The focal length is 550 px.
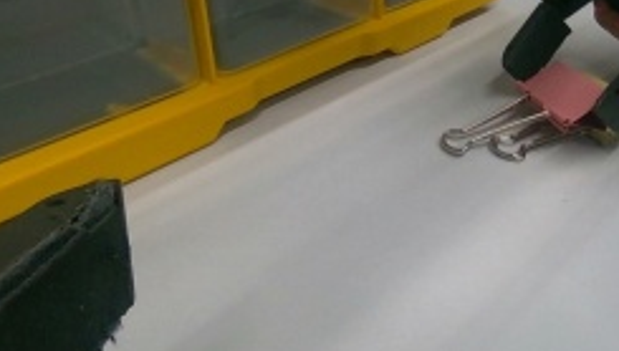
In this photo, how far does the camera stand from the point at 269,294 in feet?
0.646

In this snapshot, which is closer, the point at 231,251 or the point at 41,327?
the point at 41,327

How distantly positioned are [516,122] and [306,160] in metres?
0.104

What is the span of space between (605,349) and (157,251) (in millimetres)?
162

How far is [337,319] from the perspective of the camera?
18.7 centimetres

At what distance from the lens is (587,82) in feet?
0.826

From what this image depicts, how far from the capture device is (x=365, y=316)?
0.187 metres

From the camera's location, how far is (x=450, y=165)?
0.829 ft

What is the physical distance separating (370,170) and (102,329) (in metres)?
0.177

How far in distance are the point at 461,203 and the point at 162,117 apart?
136mm

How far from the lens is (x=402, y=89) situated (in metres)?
0.311

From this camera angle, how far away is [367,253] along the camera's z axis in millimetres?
210

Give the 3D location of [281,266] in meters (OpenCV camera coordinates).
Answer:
(-0.010, 0.034, 0.208)

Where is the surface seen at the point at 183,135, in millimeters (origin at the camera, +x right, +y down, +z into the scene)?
(-58, -19, 258)

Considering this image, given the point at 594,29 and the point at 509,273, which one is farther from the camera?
the point at 594,29

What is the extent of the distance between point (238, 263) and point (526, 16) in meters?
0.304

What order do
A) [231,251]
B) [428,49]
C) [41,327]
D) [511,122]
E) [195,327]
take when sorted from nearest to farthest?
1. [41,327]
2. [195,327]
3. [231,251]
4. [511,122]
5. [428,49]

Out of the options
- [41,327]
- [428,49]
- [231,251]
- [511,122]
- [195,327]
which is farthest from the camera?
[428,49]

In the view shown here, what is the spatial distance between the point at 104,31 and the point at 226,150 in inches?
3.01

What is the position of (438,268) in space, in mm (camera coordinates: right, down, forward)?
(48, 35, 202)

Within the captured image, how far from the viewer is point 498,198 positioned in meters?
0.233

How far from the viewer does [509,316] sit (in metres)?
0.184

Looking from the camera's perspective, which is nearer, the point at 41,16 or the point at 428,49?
the point at 41,16
